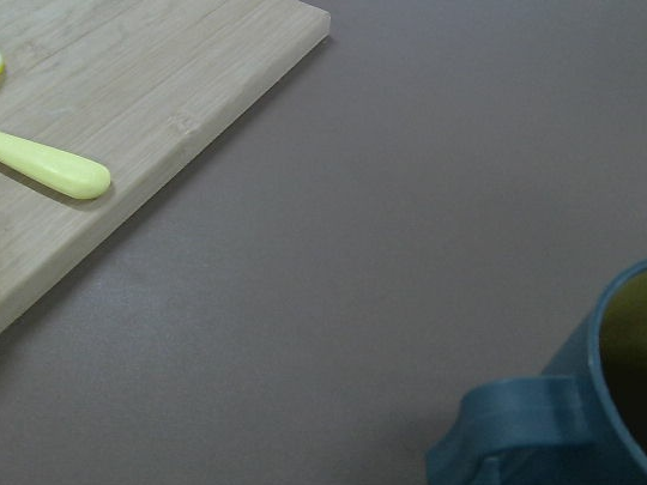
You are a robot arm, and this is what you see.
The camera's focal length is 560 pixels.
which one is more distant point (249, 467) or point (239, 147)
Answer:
point (239, 147)
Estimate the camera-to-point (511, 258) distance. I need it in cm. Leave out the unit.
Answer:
27.9
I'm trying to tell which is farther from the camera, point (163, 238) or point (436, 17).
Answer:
point (436, 17)
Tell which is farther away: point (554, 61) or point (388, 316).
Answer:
point (554, 61)
